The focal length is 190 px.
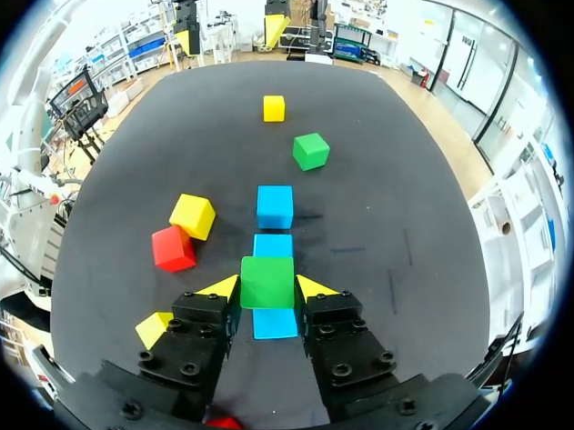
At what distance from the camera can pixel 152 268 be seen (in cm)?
15.4

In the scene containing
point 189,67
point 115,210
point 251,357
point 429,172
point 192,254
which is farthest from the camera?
point 189,67

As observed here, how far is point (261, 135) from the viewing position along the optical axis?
0.816ft

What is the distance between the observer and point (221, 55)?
1.83 metres

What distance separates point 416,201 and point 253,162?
0.717ft

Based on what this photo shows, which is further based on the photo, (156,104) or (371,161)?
(156,104)

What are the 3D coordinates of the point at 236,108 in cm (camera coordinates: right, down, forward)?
(-8.4, -17.9, 28.0)

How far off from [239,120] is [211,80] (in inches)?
8.38

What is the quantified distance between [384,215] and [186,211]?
0.21 m

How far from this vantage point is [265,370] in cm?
12.3

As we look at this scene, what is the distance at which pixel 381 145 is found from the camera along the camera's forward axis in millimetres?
258

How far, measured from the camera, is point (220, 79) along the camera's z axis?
1.127 ft

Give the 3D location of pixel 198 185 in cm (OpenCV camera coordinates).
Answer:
(-10.1, -3.3, 20.4)

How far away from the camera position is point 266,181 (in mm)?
212

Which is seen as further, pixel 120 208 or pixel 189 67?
pixel 189 67

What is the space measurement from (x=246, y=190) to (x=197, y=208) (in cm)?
6.3

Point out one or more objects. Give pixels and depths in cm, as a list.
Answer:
- green cube [267,282]: 10.2 cm

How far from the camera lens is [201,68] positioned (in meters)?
0.39
